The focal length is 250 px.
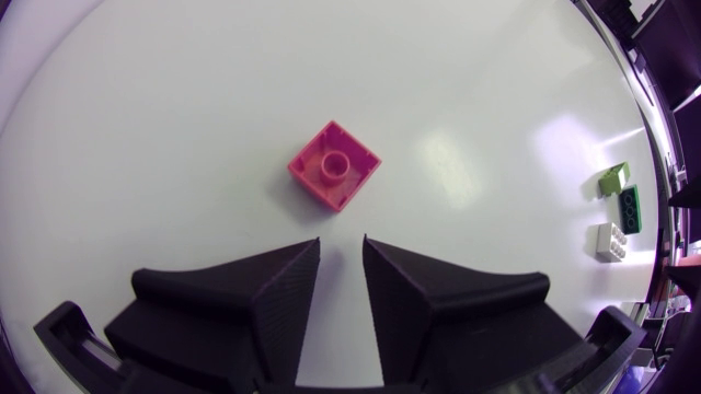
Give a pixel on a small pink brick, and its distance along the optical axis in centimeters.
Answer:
(334, 164), 12.0 centimeters

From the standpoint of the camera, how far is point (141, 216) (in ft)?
0.389

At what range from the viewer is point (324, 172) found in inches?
4.40

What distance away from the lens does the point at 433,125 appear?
0.148m

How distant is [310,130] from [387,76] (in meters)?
0.064

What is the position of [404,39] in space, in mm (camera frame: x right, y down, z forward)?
(50, -104, 163)

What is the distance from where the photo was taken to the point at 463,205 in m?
0.137

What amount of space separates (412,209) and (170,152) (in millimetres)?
150

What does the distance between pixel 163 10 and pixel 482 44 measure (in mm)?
307

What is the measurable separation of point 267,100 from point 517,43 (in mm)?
255

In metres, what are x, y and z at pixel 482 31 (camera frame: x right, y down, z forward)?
(0.138, -0.141, 0.179)

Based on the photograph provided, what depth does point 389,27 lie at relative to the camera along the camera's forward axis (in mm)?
164

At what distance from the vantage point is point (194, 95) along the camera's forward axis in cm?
13.9

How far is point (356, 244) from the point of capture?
0.418ft

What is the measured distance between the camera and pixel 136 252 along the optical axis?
0.113 meters

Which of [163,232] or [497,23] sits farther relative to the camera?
[497,23]

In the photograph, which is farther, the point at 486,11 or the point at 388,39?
the point at 486,11

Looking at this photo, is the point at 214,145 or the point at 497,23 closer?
the point at 214,145
